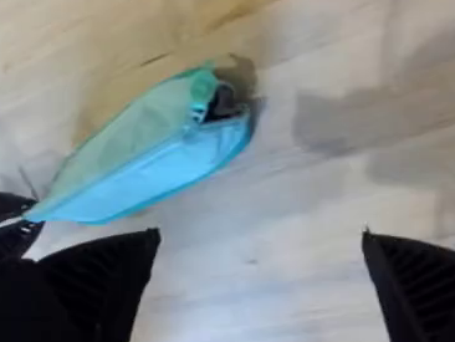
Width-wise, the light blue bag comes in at 78 mm.
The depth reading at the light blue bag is 330 mm.
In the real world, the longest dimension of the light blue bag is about 187 mm.
